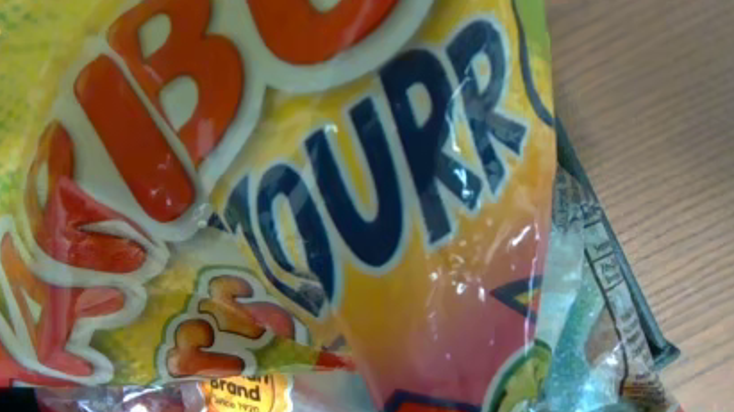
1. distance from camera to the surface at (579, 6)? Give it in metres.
About 0.201 m.
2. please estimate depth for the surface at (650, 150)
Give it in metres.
About 0.213 m.
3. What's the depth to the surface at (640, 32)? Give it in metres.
About 0.204 m.
